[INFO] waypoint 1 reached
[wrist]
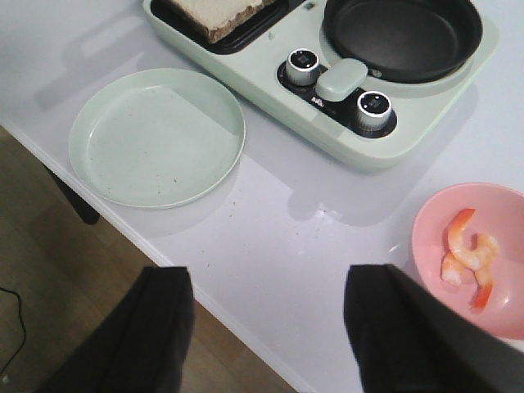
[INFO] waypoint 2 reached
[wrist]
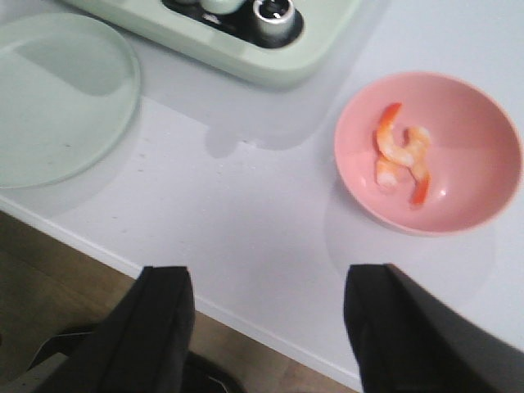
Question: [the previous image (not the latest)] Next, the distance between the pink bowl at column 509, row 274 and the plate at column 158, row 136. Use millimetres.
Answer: Close to 371 mm.

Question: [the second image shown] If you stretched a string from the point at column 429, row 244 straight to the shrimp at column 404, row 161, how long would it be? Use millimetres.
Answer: Just about 71 mm.

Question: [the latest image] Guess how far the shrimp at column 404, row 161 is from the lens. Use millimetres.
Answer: Its depth is about 332 mm.

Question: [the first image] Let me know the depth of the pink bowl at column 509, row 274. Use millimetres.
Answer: Close to 359 mm.

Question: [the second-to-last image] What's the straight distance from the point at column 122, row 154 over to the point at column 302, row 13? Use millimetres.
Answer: Roughly 260 mm in a straight line.

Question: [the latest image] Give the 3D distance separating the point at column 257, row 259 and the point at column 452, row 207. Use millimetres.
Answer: Looks like 158 mm.

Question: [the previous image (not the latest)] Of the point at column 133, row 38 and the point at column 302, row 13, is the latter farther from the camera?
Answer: no

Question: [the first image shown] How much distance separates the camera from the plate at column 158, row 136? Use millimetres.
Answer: It's roughly 452 mm from the lens.

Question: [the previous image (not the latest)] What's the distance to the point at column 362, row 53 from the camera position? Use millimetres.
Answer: Depth: 441 mm.

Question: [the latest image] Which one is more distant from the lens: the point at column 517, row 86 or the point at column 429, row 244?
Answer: I think the point at column 517, row 86.

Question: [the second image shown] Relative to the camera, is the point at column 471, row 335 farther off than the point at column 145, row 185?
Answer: no

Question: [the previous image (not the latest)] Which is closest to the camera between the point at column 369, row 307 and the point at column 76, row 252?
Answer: The point at column 369, row 307 is nearer.

